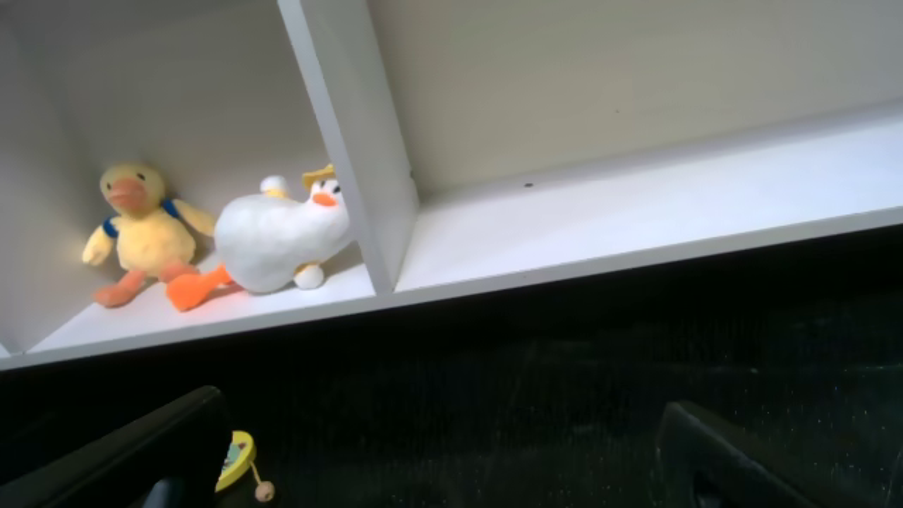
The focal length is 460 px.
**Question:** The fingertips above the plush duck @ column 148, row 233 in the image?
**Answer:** no

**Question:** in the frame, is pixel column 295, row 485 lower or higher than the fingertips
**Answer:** lower

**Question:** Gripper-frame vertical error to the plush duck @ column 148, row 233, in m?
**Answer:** down by 0.105

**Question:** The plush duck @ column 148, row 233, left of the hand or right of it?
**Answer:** left

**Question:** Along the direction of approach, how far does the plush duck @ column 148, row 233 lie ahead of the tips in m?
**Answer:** 0.302

